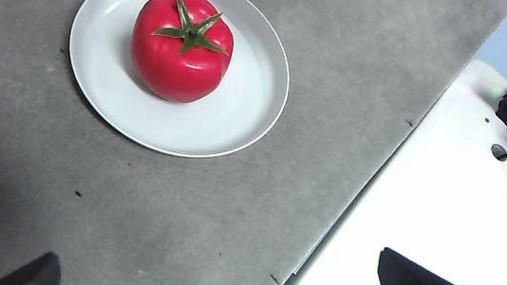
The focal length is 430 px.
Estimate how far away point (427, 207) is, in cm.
40.1
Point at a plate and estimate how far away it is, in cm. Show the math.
Position in the image: (101, 53)
Endpoints: (78, 12), (280, 113)
Size in pixels = √((280 − 78)² + (113 − 12)²) = 226 px
Actual size ≈ 18.8 cm
Distance from the camera = focal length × actual size / size in pixels = 430 × 18.8 / 226 = 35.8 cm
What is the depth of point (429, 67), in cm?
47.8
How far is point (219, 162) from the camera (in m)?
0.356
